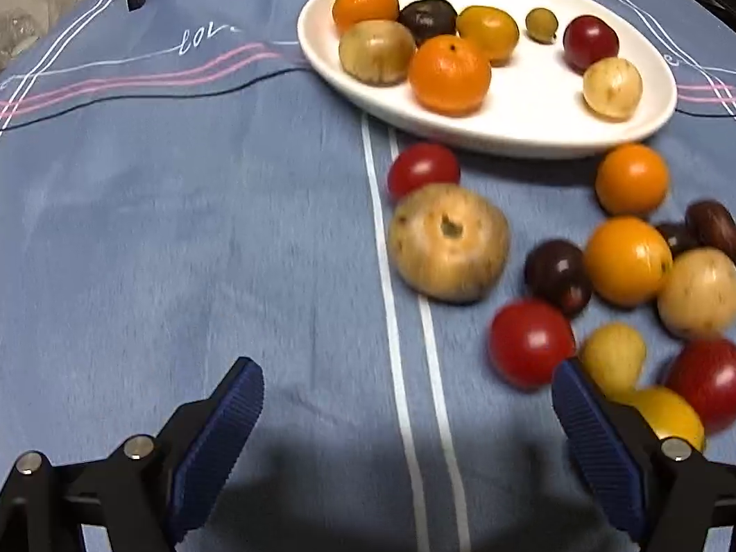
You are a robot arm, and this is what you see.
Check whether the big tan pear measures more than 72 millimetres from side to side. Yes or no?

no

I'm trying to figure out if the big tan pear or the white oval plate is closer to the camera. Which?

the big tan pear

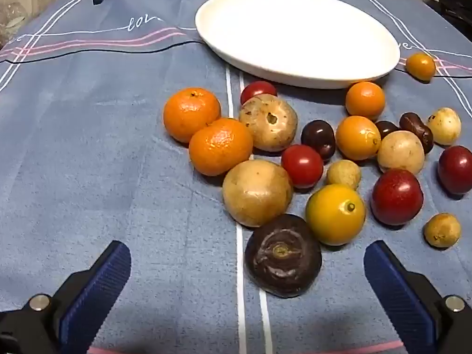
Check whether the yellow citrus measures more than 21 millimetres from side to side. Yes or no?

yes

